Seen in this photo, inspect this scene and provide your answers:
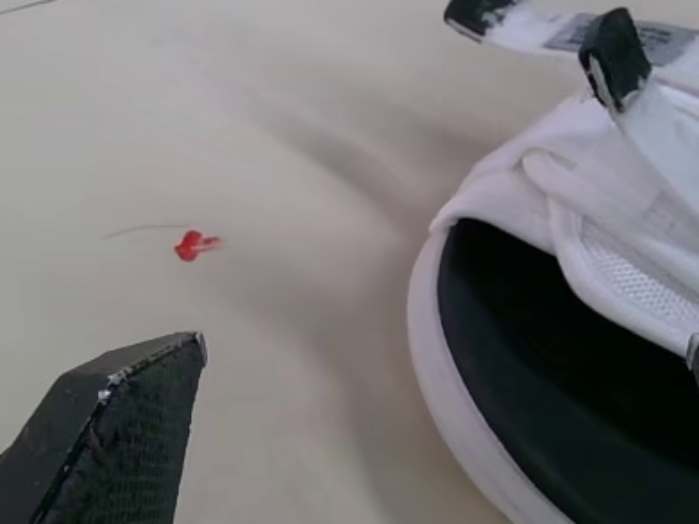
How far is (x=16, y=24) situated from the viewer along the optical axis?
0.870ft

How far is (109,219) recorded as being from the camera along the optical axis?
20.1 cm

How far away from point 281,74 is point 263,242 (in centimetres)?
9.9

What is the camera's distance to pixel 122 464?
0.237 ft

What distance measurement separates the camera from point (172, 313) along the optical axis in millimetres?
180

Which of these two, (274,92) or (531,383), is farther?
(274,92)

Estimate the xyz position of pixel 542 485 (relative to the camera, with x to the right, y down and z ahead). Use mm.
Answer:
(38, 44, 134)

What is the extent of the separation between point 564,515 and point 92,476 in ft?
0.320

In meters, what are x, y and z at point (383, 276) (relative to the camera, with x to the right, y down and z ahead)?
(0.010, 0.004, 0.206)

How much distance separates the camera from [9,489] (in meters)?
0.061

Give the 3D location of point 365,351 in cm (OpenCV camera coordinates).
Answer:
(0.4, 2.4, 18.4)

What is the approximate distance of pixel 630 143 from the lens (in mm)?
146

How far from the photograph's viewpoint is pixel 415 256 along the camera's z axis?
0.217 metres

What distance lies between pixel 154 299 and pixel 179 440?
3.78 inches

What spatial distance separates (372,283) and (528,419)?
0.243 ft

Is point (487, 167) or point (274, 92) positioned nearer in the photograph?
point (487, 167)

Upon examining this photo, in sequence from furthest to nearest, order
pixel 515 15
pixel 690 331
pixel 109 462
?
pixel 515 15 > pixel 690 331 > pixel 109 462

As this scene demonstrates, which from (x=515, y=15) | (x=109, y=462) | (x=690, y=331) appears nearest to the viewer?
(x=109, y=462)

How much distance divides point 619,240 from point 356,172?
0.111 m

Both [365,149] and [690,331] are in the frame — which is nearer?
[690,331]

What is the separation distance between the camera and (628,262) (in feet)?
0.491

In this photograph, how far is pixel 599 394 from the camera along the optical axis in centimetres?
14.8
